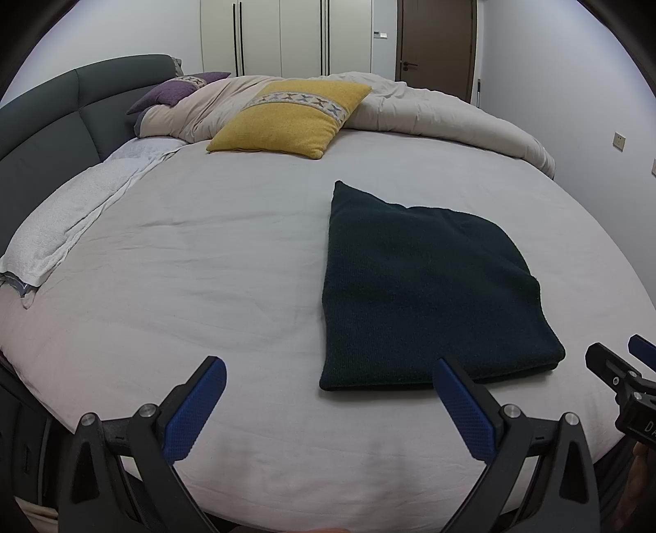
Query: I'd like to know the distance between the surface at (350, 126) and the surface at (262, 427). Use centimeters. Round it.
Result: 93 cm.
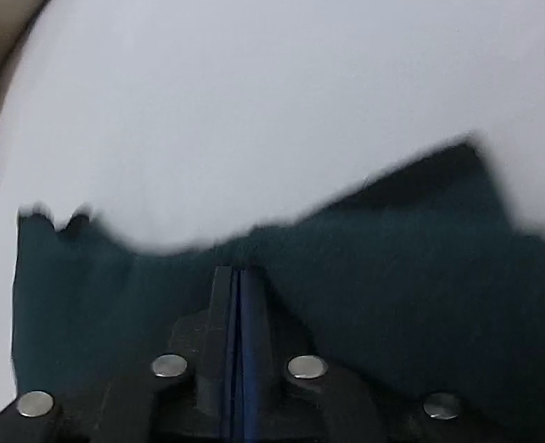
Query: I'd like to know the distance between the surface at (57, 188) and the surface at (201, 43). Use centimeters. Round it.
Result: 17 cm.
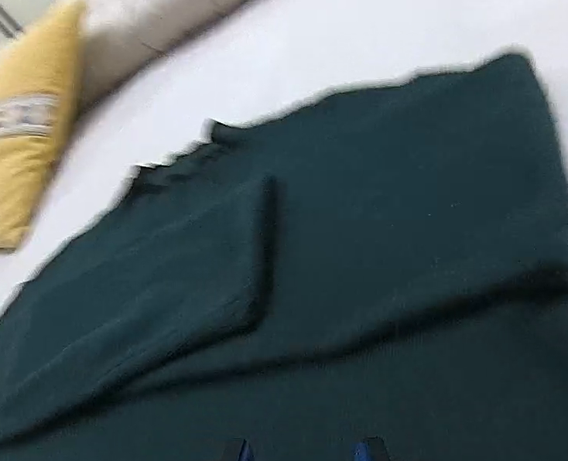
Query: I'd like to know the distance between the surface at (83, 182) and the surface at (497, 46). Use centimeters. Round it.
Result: 49 cm.
